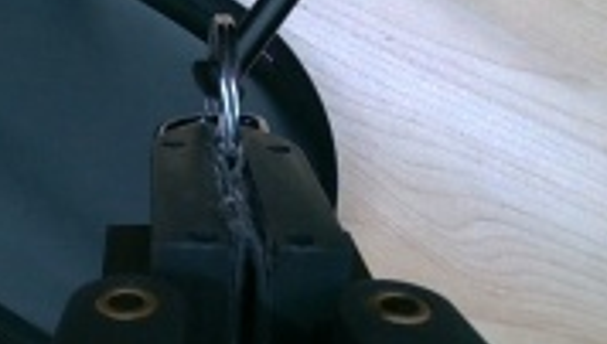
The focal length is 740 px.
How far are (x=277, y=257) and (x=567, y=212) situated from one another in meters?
0.27

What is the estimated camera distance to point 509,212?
1.034ft

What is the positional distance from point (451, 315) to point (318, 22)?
0.25 meters

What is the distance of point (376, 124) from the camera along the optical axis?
31.0 cm

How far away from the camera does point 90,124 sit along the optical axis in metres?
0.29

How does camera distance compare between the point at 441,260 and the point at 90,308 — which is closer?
the point at 90,308

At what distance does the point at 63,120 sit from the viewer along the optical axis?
290 mm

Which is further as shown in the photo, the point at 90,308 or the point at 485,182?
the point at 485,182

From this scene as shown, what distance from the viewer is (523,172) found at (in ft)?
1.05

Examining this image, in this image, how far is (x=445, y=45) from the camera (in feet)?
1.05

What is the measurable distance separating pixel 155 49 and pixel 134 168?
50mm

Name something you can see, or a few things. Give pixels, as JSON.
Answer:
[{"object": "ring", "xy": [223, 80]}]

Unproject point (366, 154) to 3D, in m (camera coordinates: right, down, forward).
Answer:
(0.023, -0.007, 0.307)

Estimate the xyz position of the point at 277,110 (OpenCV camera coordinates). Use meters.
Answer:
(-0.011, -0.025, 0.301)

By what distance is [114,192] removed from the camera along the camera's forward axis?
291 millimetres

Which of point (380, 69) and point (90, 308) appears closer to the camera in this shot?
point (90, 308)

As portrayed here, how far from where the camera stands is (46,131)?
288mm
